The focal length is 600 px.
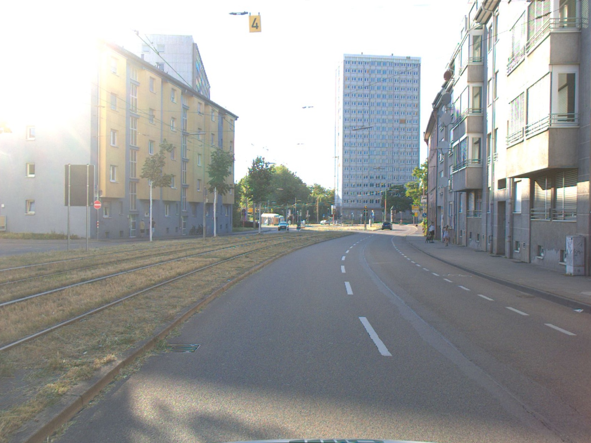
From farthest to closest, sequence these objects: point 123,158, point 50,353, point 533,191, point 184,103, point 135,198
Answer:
point 184,103 > point 135,198 > point 123,158 > point 533,191 > point 50,353

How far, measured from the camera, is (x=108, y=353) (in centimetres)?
627

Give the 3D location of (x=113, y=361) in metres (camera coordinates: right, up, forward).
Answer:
(-1.80, -1.32, 5.95)

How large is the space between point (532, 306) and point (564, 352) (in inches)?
166

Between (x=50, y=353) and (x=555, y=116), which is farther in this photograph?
(x=555, y=116)

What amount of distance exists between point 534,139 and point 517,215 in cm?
679

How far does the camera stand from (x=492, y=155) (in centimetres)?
3010

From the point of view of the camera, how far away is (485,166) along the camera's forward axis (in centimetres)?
3221

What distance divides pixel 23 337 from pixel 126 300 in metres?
2.83

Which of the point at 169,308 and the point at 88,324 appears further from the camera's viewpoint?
the point at 169,308

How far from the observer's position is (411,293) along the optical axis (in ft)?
42.3

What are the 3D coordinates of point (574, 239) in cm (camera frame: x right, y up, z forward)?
(808, -49, 1713)

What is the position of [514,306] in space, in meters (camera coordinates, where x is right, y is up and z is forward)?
(4.16, -1.54, 11.30)

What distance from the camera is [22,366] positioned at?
5625mm

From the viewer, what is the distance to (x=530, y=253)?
23227mm

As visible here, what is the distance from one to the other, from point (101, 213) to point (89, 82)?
979 centimetres

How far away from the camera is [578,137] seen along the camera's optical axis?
58.1 feet

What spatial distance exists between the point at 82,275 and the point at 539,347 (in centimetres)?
1011

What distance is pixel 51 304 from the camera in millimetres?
9225

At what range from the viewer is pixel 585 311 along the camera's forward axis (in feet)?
35.2

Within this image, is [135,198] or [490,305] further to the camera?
[135,198]

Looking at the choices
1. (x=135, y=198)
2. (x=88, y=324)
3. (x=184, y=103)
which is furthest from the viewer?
(x=184, y=103)

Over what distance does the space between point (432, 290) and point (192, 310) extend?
6.45 meters
